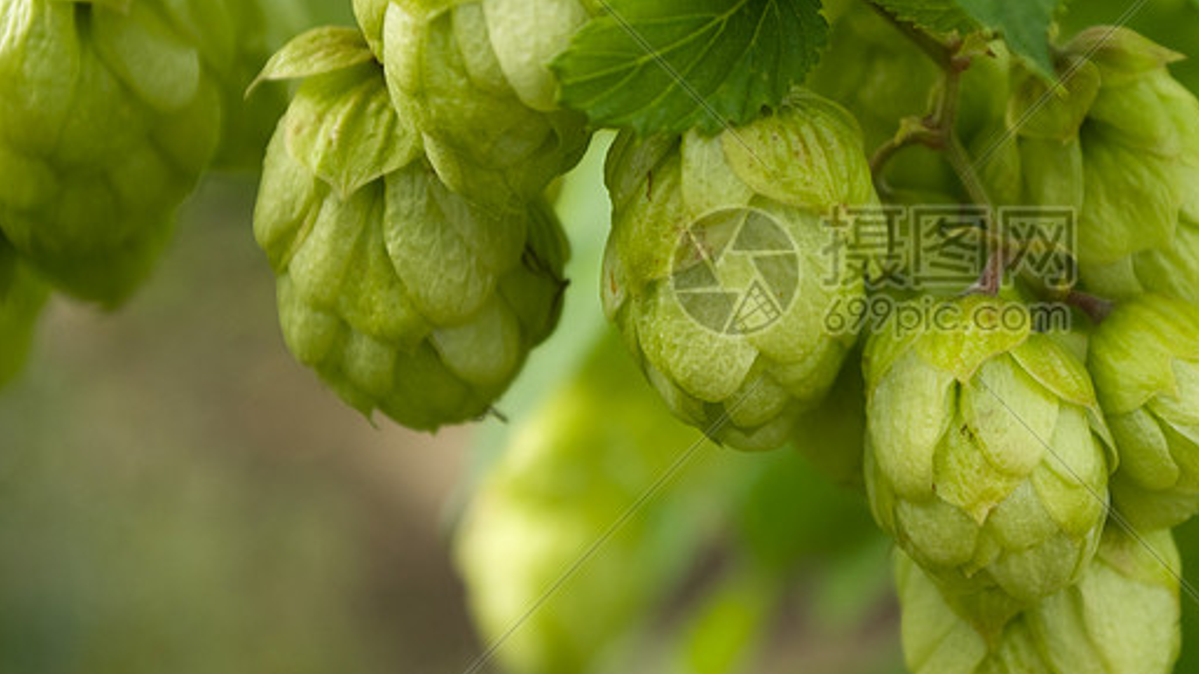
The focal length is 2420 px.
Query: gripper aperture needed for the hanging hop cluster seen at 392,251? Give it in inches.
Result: 1.0 inches.
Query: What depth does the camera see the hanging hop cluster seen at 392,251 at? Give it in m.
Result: 0.218 metres.
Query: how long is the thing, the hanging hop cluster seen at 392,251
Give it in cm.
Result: 3.7 centimetres.
